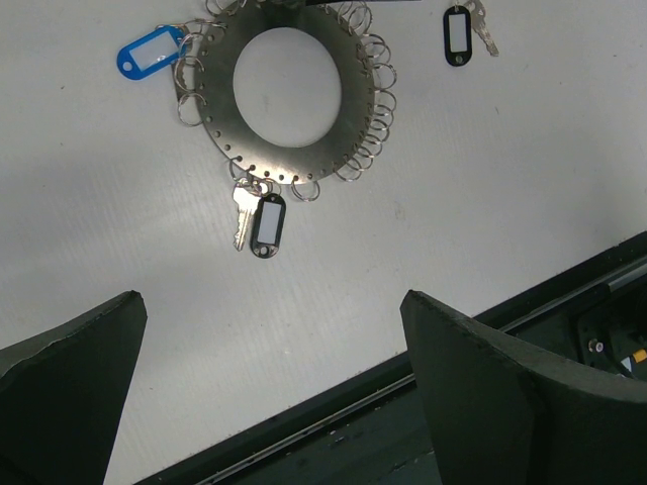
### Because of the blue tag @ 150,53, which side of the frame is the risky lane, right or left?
left

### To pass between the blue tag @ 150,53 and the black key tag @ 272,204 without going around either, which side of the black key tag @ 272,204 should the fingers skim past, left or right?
left

